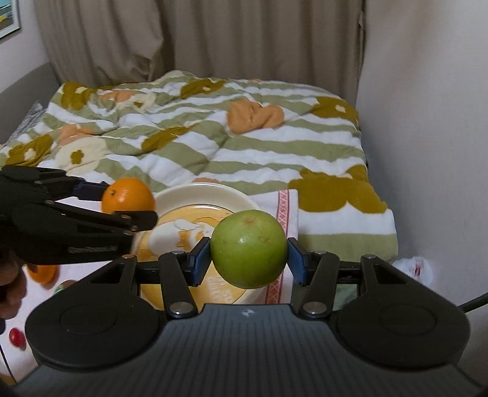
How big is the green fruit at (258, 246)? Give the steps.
True size ≈ 4.4 cm
Endpoints: (212, 259), (286, 240)
Size in pixels = sqrt((286 - 212)^2 + (259 - 240)^2) = 76 px
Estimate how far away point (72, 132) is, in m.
0.810
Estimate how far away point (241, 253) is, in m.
0.117
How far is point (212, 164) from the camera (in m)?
0.695
